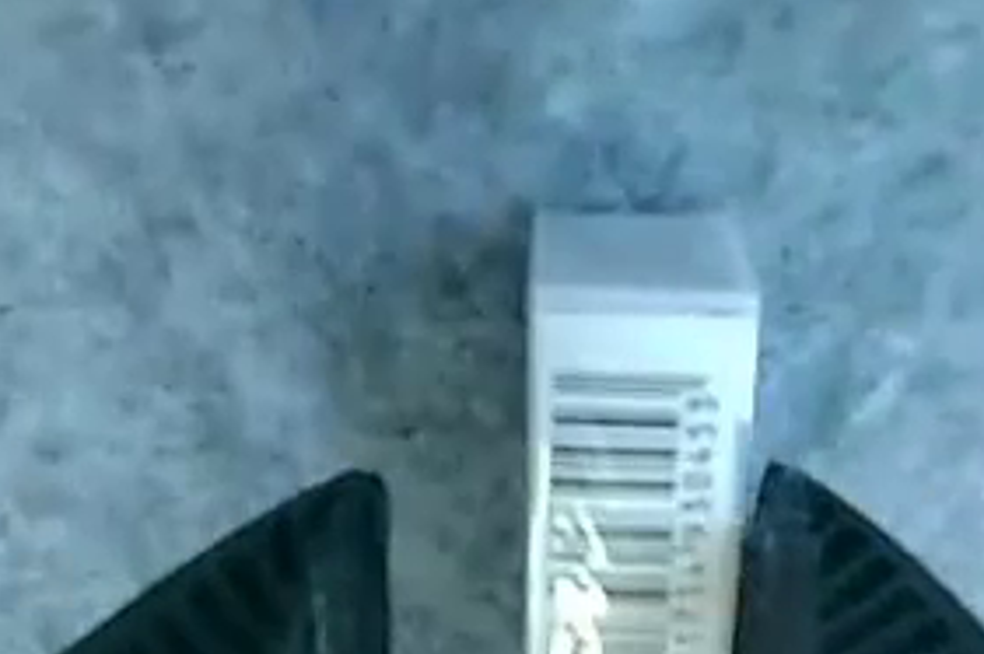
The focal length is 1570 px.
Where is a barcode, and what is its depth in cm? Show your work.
Location: (632, 480)
Opposite edges: (548, 535), (698, 539)
Size in the image = √((698 − 548)² + (539 − 535)²) = 150 px
True size ≈ 1.2 cm
Distance from the camera = focal length × true size ÷ size in the image = 1570 × 1.2 ÷ 150 = 12.6 cm
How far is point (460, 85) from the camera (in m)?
0.12
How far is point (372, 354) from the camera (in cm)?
13.1
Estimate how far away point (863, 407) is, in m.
0.13
